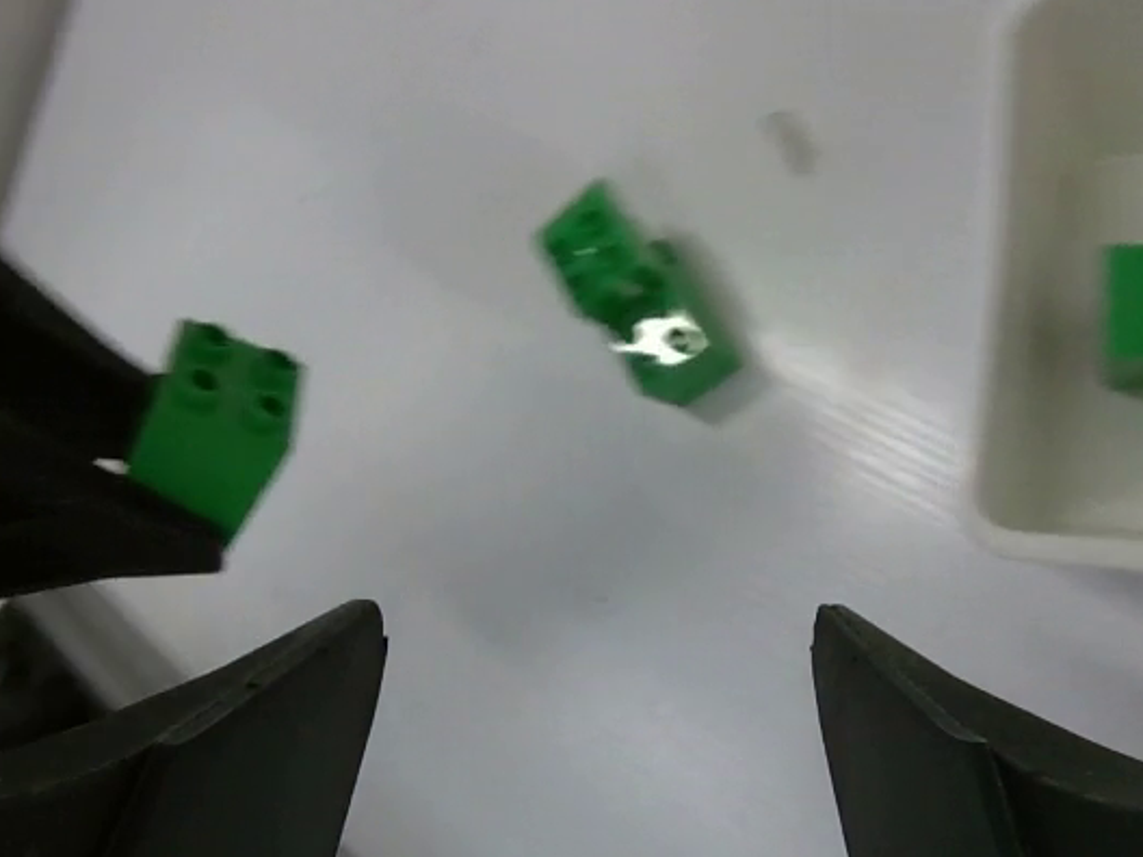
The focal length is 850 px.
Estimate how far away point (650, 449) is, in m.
0.352
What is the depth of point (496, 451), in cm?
38.9
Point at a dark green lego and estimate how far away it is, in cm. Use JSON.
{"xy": [631, 284], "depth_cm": 30.2}
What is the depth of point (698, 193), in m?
0.346
